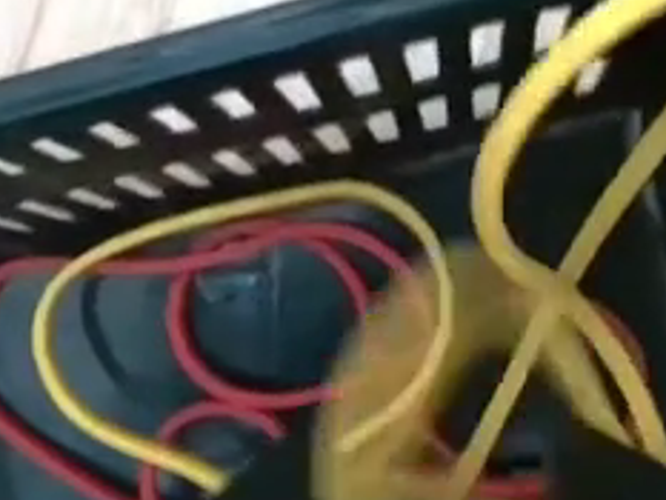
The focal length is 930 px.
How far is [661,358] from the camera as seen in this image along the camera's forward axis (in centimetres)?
13.2

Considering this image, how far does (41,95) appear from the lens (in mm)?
80

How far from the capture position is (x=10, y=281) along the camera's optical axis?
0.452 ft

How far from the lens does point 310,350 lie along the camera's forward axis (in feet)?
0.44

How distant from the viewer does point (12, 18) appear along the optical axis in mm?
156

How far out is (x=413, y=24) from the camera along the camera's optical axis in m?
0.08

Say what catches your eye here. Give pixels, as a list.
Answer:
- blurred yellow band [387, 438]

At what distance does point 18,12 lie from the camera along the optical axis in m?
0.15

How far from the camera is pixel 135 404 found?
13.9 centimetres

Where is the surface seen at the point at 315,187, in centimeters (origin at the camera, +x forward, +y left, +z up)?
(12.4, 0.2, 0.8)

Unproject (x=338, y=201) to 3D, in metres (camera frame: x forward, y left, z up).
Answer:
(0.128, -0.001, 0.007)
